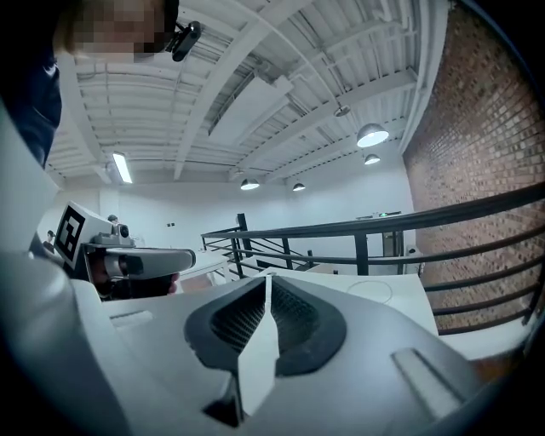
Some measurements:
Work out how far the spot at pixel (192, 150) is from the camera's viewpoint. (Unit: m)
2.55 m
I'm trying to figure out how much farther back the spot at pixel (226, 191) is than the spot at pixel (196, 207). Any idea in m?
0.72 m
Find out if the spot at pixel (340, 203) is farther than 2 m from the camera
Yep
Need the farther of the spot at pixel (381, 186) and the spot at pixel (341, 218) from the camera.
The spot at pixel (341, 218)
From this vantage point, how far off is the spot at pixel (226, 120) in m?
1.67 m
